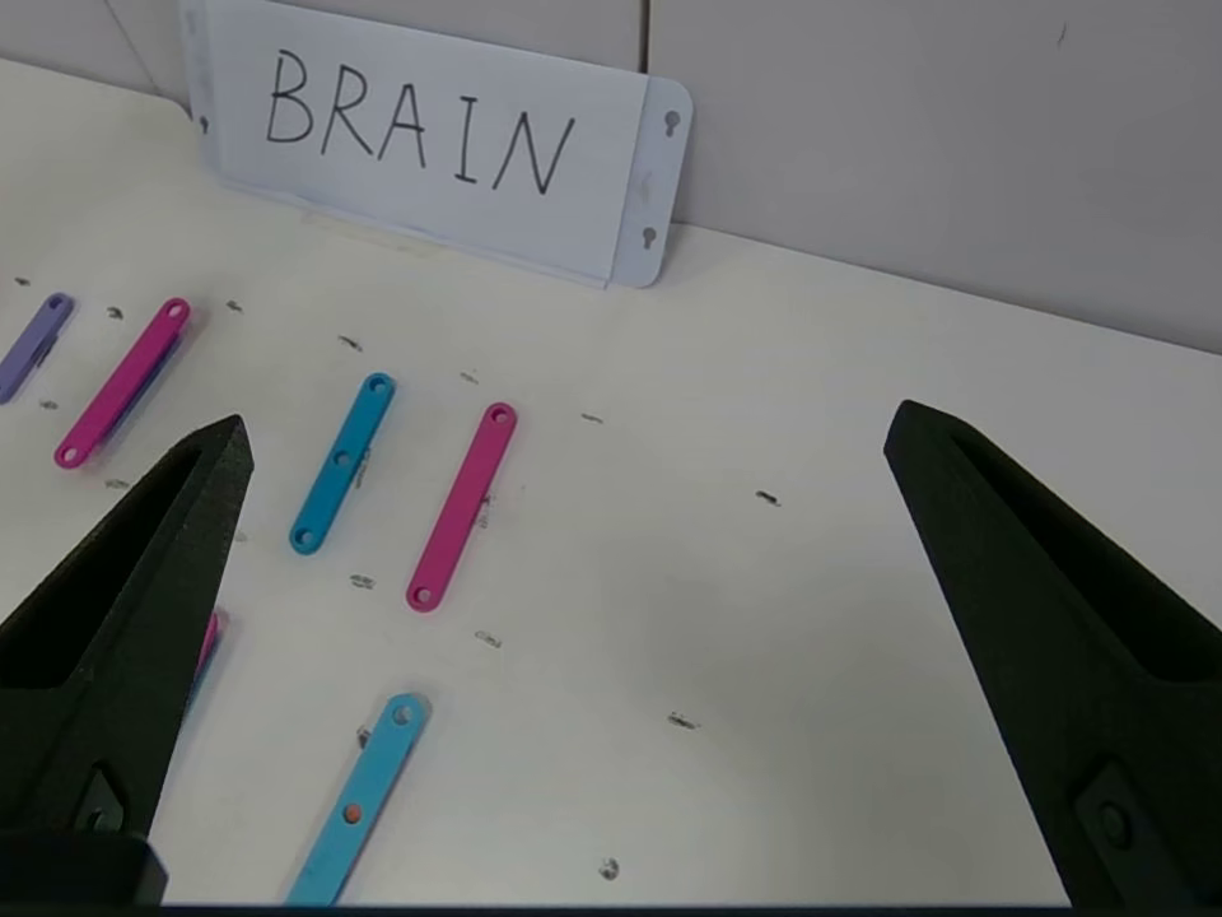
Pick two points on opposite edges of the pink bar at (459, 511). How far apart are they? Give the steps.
True size ~ 12.9 cm
Edges: (418, 610), (505, 404)
Apparent size = sqrt((505 - 418)**2 + (610 - 404)**2) = 224 px
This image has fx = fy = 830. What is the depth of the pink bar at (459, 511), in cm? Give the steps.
Distance = focal length * true size / apparent size = 830 * 12.9 / 224 = 47.8 cm
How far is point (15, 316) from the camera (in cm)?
56.9
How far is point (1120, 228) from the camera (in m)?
0.414
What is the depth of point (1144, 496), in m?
0.420
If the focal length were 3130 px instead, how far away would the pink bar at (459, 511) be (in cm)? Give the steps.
Distance = focal length * true size / apparent size = 3130 * 12.9 / 224 = 180.3 cm
